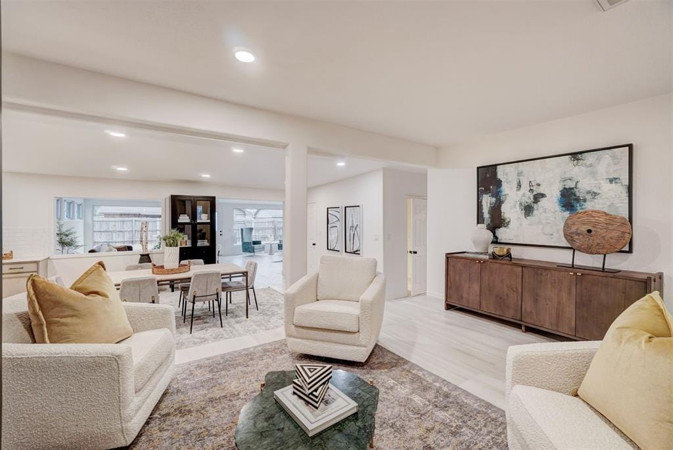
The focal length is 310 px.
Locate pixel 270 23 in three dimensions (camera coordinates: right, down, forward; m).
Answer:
(-0.42, -1.27, 1.96)

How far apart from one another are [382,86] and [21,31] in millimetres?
2569

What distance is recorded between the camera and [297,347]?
9.46 feet

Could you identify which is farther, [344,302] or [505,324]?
[505,324]

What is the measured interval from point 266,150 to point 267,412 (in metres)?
2.76

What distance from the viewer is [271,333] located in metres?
3.54

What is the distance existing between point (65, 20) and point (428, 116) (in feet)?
10.4

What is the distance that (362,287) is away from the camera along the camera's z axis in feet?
10.7

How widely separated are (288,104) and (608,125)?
11.0ft

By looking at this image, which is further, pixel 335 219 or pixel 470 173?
pixel 335 219

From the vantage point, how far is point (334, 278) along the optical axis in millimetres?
3326

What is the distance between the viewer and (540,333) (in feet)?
11.5

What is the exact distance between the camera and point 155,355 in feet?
6.93

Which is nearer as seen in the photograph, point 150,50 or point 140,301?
point 150,50

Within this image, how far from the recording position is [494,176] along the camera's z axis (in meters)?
4.19

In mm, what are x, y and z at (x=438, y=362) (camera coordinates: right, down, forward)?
(939, 1270, 2869)

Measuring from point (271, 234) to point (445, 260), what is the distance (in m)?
10.3

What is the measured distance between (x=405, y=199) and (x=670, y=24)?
12.6 feet

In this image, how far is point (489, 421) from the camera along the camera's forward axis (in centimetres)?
207

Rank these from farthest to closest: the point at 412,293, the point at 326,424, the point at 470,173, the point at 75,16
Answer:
the point at 412,293 → the point at 470,173 → the point at 75,16 → the point at 326,424

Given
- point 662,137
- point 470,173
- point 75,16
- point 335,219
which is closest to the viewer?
point 75,16

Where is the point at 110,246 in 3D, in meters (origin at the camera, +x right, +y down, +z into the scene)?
(-4.77, 0.44, 6.54)

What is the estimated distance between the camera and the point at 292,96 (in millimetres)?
2938
